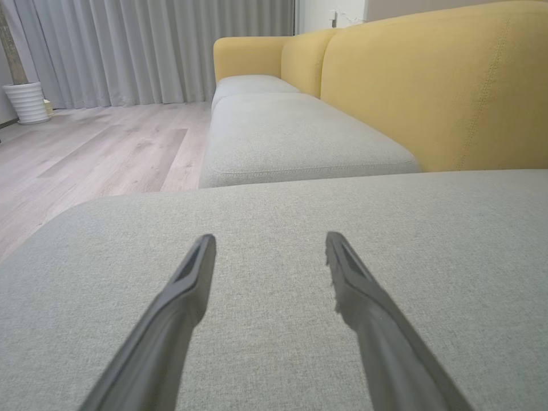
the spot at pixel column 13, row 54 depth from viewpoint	249 cm
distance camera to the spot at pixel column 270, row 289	26 cm
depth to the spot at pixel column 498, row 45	57 cm
